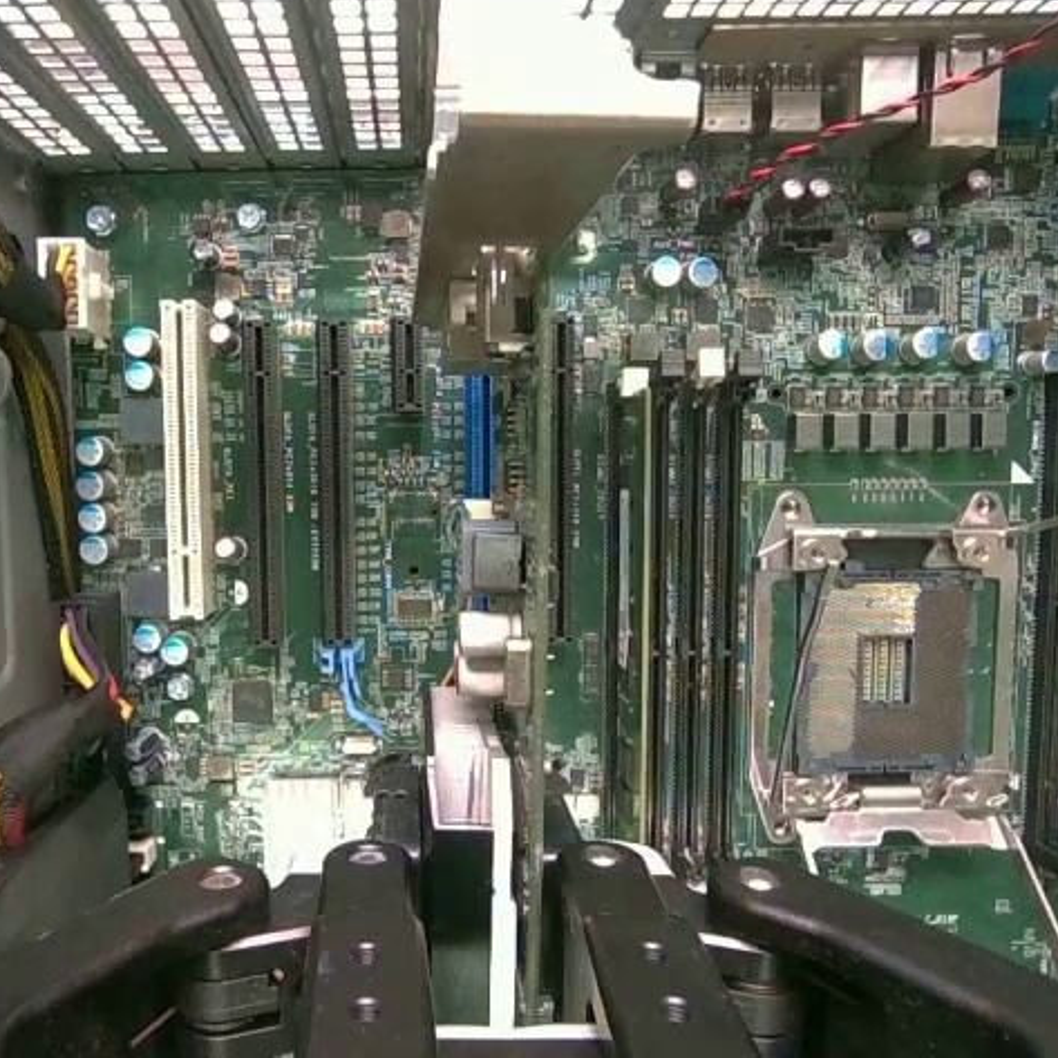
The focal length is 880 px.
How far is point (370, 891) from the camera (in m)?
0.099
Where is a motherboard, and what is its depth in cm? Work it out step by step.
Position in the image: (788, 482)
Opposite edges: (83, 558), (1038, 558)
Apparent size = 1038 − 83 = 955 px
Actual size ≈ 27.0 cm
Depth = focal length × actual size / apparent size = 880 × 27.0 / 955 = 24.9 cm
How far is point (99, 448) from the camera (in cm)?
24.1
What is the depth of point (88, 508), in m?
0.241
